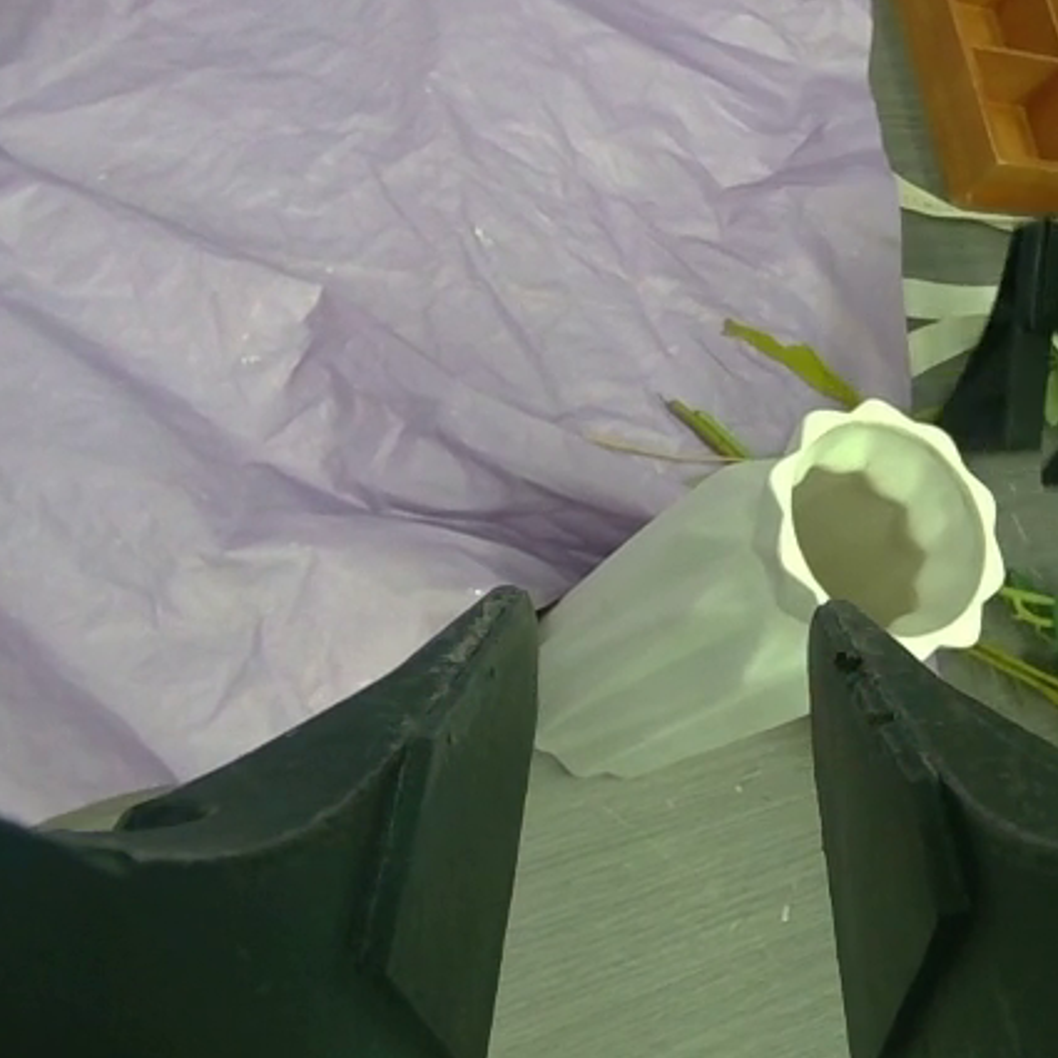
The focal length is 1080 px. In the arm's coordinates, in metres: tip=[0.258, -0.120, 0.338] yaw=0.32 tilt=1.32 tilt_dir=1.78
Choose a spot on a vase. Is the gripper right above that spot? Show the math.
Vase: at (850, 521)
Where the gripper would land: (354, 839)
Error right in the image ≈ 0.104 m
Error up in the image ≈ 0.072 m
Image right, in the arm's axes = (cos(yaw), sin(yaw)) = (cos(0.32), sin(0.32)) = (0.949, 0.315)
Image up, in the arm's axes = (-sin(yaw), cos(yaw)) = (-0.315, 0.949)
Move = error right · image right + error up · image up = 0.104 · (0.949, 0.315) + 0.072 · (-0.315, 0.949) = (0.076, 0.101) m
Goal = tip + move = (0.258, -0.120) + (0.076, 0.101) = (0.334, -0.019) m
Distance to move = √(0.076² + 0.101²) = 0.126 m
Lined up (within 0.02 m)? 0.126 ≥ 0.02, so no
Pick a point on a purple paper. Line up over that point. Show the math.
Purple paper: at (299, 173)
Where the gripper would land: (354, 839)
Error right in the image ≈ -0.063 m
Error up in the image ≈ 0.295 m
Image right, in the arm's axes = (cos(yaw), sin(yaw)) = (cos(0.32), sin(0.32)) = (0.949, 0.315)
Image up, in the arm's axes = (-sin(yaw), cos(yaw)) = (-0.315, 0.949)
Move = error right · image right + error up · image up = -0.063 · (0.949, 0.315) + 0.295 · (-0.315, 0.949) = (-0.153, 0.260) m
Goal = tip + move = (0.258, -0.120) + (-0.153, 0.260) = (0.105, 0.140) m
Distance to move = √((-0.153)² + 0.260²) = 0.302 m
Already lined up (within 0.02 m)? 0.302 ≥ 0.02, so no
